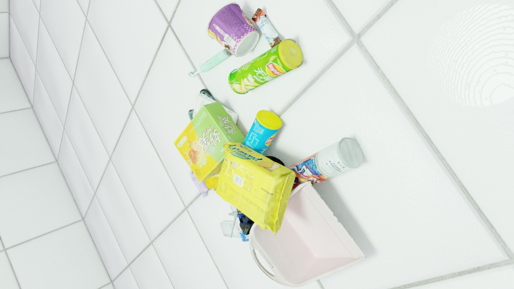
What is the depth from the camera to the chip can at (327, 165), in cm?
87.2
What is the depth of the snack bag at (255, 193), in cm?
93.1
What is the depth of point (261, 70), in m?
0.881
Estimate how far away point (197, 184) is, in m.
1.302
